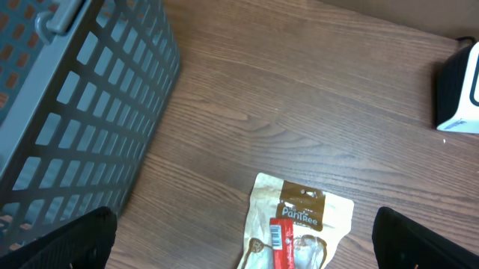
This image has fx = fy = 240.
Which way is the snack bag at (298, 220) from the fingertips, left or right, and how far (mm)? 85 millimetres right
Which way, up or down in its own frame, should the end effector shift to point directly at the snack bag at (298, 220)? Down
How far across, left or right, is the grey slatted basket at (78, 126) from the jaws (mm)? 144 millimetres left
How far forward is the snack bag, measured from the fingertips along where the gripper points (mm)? Roughly 195 millimetres
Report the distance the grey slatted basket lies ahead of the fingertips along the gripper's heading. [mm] Roughly 126 millimetres
